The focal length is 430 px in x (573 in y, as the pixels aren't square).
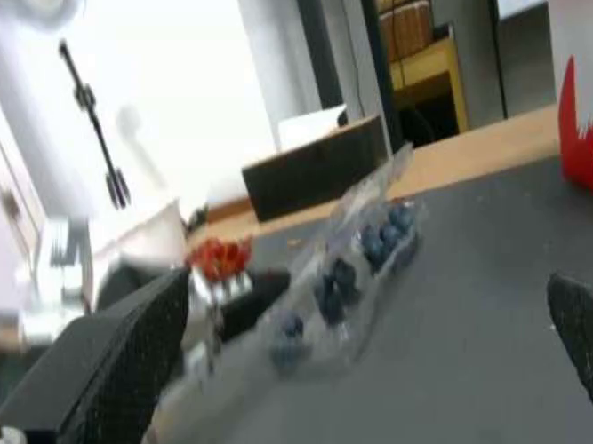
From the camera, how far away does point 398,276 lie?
0.39 m

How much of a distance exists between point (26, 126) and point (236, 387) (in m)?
1.05

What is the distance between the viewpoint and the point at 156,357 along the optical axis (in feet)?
0.33

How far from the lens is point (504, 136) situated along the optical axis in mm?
640

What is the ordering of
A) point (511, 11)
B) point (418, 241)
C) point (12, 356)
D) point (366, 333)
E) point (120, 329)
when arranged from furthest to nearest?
point (511, 11) > point (418, 241) > point (366, 333) > point (12, 356) > point (120, 329)

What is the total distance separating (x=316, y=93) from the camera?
1.11 meters

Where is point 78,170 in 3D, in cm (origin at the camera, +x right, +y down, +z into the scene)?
(-54.9, -9.4, 113.9)

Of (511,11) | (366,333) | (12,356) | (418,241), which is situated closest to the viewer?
(12,356)

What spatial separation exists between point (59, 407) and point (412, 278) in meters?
0.34

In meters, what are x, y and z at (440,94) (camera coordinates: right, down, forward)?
(0.820, -0.540, 2.417)

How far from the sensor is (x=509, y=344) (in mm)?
256

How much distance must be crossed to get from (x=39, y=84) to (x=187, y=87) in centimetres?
42.7

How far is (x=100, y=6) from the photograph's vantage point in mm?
974

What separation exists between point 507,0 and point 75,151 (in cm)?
199.6

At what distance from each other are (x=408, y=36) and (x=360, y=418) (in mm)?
2161

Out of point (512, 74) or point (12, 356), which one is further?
point (512, 74)

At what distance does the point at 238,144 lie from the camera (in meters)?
0.93

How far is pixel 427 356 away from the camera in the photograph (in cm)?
28.0

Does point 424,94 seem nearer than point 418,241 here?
No

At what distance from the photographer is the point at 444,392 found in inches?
9.70

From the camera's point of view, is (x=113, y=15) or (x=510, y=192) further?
(x=113, y=15)

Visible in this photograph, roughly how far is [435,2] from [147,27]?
6.732 ft

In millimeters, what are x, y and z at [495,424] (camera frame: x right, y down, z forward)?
(104, 80, 212)
